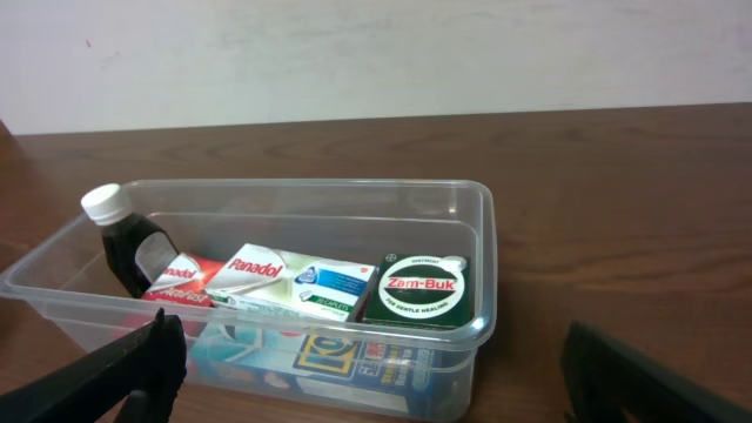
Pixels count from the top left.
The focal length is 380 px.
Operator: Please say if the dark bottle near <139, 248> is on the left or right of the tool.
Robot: Left, no doubt.
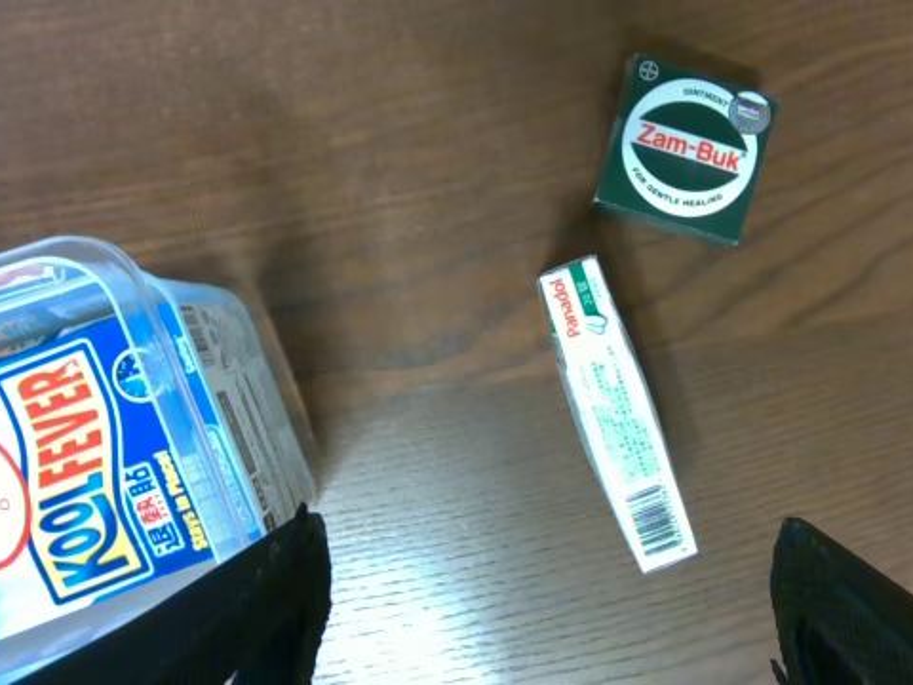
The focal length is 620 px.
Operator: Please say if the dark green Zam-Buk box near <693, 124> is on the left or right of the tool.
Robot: Right, no doubt.
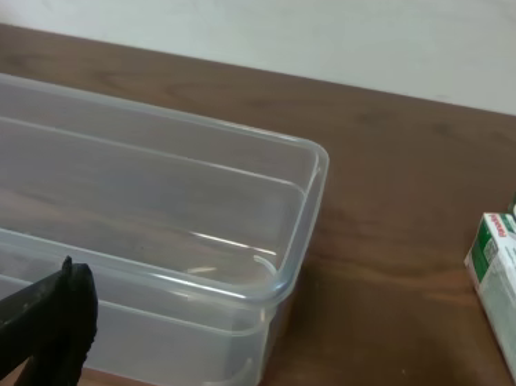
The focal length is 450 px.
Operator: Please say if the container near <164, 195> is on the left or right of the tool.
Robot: Left, no doubt.
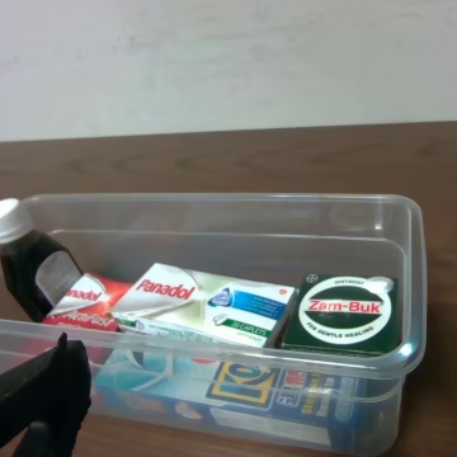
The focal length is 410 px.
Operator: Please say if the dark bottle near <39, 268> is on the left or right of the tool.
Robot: Left, no doubt.
